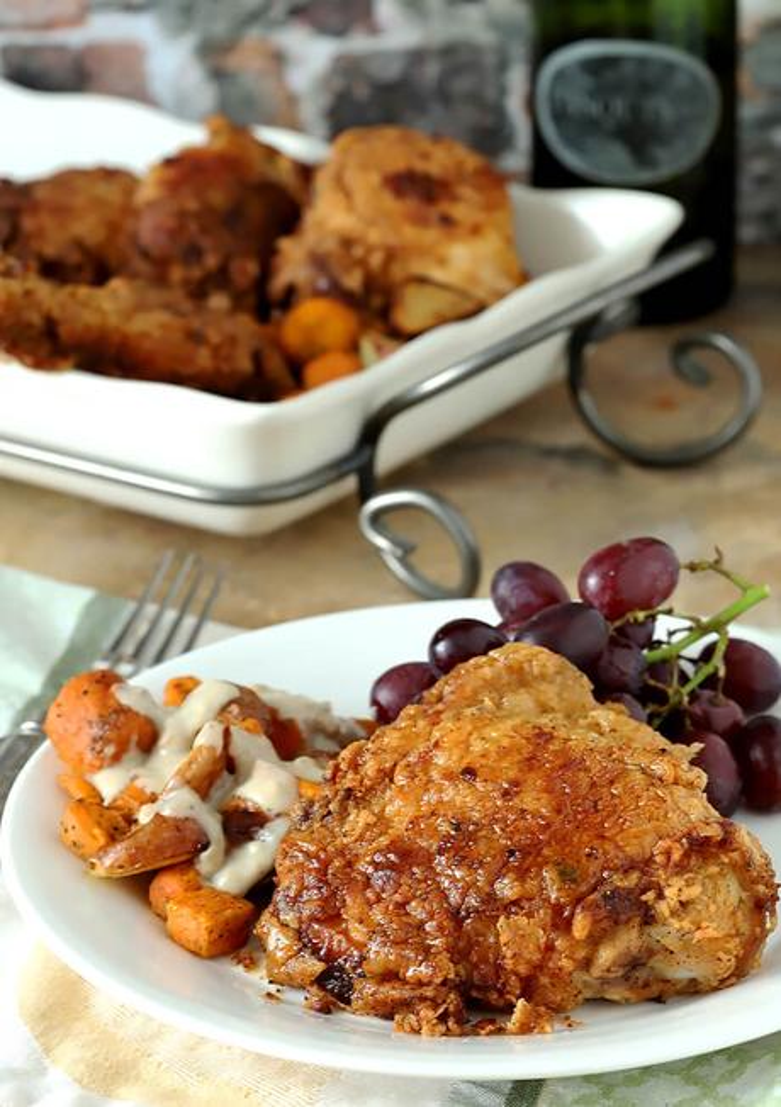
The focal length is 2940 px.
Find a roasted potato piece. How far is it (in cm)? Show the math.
Pixel: (150, 848)
Edges: (89, 866), (204, 831)
Span in pixels = √((204 − 89)² + (866 − 831)²) = 120 px
True span ≈ 2.7 cm
Depth = focal length × true span ÷ span in pixels = 2940 × 2.7 ÷ 120 = 66.2 cm
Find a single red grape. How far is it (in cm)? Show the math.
Pixel: (629, 576)
Edges: (579, 591), (678, 561)
Span in pixels = √((678 − 579)² + (591 − 561)²) = 103 px
True span ≈ 2.5 cm
Depth = focal length × true span ÷ span in pixels = 2940 × 2.5 ÷ 103 = 71.4 cm
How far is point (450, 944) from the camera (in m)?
0.62
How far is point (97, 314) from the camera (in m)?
0.90
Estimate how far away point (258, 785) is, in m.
0.68
